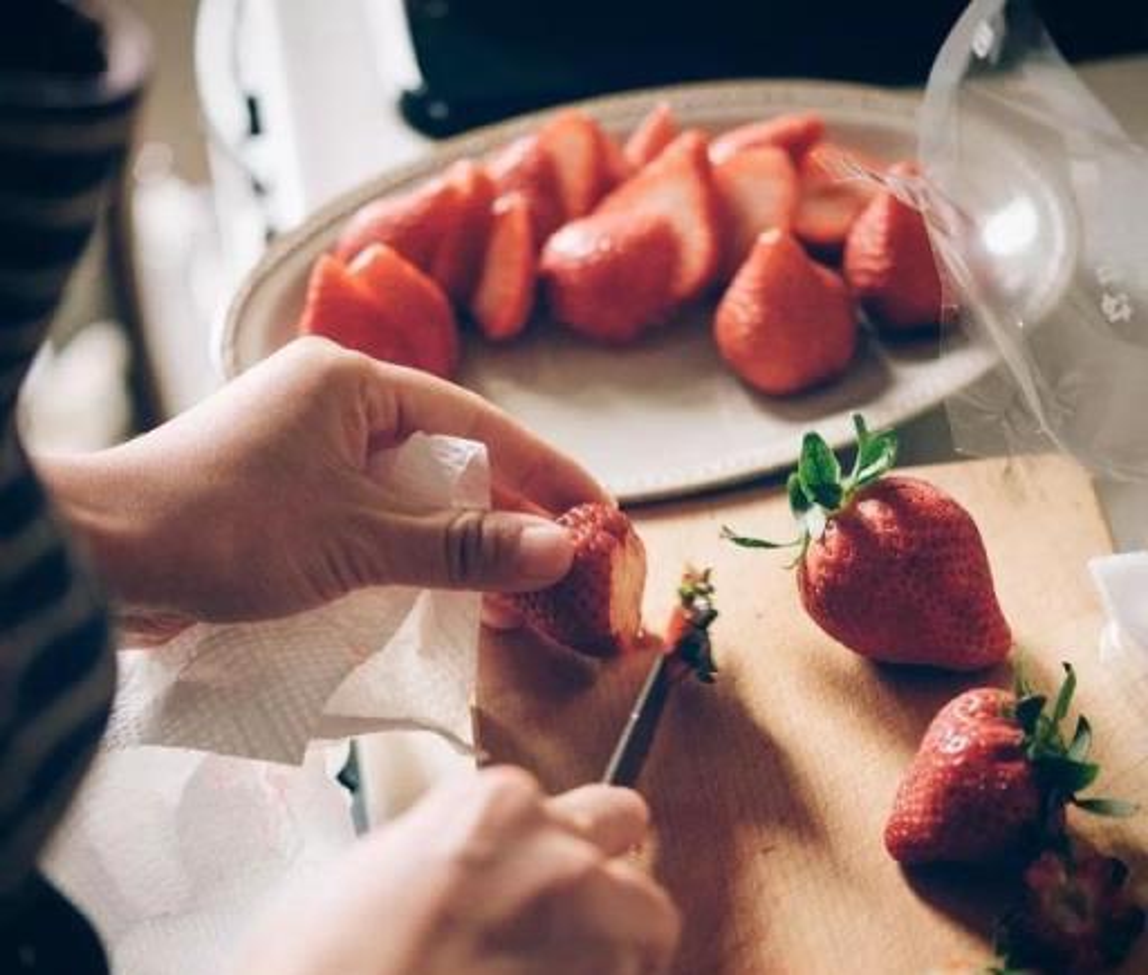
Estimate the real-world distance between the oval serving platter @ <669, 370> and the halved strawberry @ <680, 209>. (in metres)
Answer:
approximately 0.056 m
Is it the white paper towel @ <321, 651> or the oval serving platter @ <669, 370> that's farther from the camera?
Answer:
the oval serving platter
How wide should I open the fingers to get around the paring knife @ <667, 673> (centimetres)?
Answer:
approximately 1.6 cm
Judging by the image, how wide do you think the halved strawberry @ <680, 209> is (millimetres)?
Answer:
approximately 39 mm
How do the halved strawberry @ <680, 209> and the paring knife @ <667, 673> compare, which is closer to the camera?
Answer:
the paring knife
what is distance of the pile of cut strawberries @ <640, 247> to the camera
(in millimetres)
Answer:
approximately 779 mm
